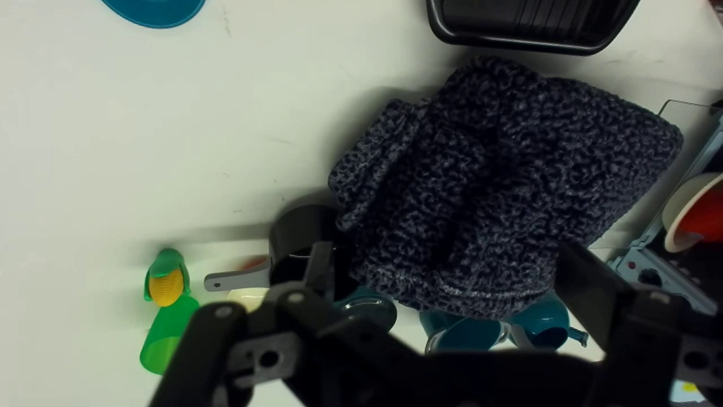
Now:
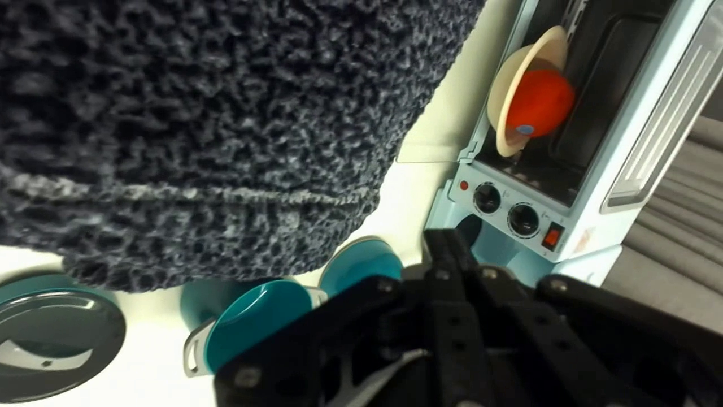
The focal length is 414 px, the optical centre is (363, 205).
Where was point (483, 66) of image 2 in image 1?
[665, 178]
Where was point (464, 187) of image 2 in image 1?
[632, 267]
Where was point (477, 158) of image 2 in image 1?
[647, 247]
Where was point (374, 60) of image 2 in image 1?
[581, 233]
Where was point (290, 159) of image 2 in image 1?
[528, 280]
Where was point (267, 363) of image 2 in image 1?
on the gripper
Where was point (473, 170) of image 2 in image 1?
[641, 256]
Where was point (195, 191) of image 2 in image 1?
[490, 294]
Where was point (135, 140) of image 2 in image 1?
[481, 277]
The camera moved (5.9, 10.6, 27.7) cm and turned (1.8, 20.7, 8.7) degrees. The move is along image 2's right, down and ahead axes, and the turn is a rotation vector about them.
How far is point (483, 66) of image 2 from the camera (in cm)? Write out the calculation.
Same point in image 1: (665, 178)
Lens distortion: small
Corrected for the turn = (665, 178) rotated by (-1.8, -20.7, -8.7) degrees = (472, 167)
Parallax in y = 167 - 66 = 101 px
Pixels from centre = 167 - 205 = -38 px
Depth = (focal length * move down - pixels from centre * move ahead) / parallax = (414 * 10.6 - (-38) * 27.7) / 101 = (4388.4 - (-1052.6)) / 101 = 5441 / 101 = 53.9 cm
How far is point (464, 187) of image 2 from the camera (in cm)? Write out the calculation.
Same point in image 1: (632, 267)
Lens distortion: small
Corrected for the turn = (632, 267) rotated by (-1.8, -20.7, -8.7) degrees = (460, 245)
Parallax in y = 245 - 187 = 58 px
Pixels from centre = 245 - 205 = 40 px
Depth = (focal length * move down - pixels from centre * move ahead) / parallax = (414 * 10.6 - 40 * 27.7) / 58 = (4388.4 - 1108) / 58 = 3280.4 / 58 = 56.6 cm
